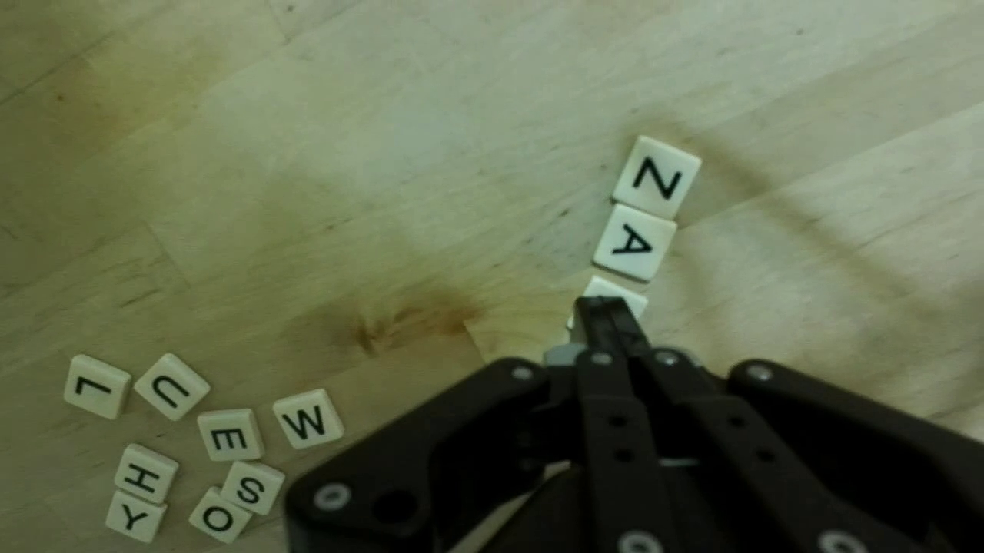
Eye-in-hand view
required jaw opening for the block at (636, 236) - 1.9 centimeters
camera range to the block at (636, 236) - 16.3 centimeters
the tile at (661, 170) → the block at (636, 236) length - 2.0 centimeters
